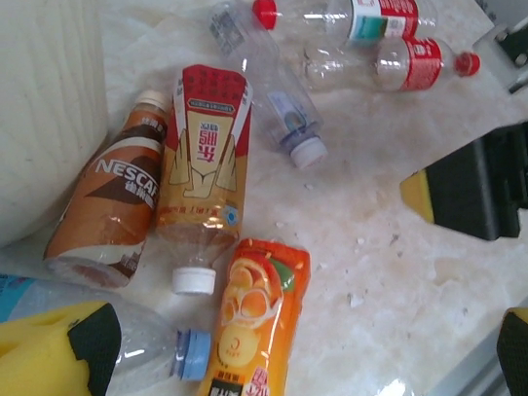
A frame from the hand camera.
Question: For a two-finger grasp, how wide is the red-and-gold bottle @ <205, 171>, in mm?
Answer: That'd be about 61 mm.

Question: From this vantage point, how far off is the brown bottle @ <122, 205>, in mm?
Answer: About 259 mm from the camera.

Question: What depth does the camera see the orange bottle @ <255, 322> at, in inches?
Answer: The camera is 10.1 in from the orange bottle @ <255, 322>.

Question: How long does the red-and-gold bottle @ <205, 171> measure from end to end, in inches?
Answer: Roughly 7.1 in at its longest.

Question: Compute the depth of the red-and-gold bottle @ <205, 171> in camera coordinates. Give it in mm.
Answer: I'd say 280 mm.

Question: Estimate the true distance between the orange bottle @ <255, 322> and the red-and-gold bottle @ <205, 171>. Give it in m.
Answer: I'd say 0.112 m.

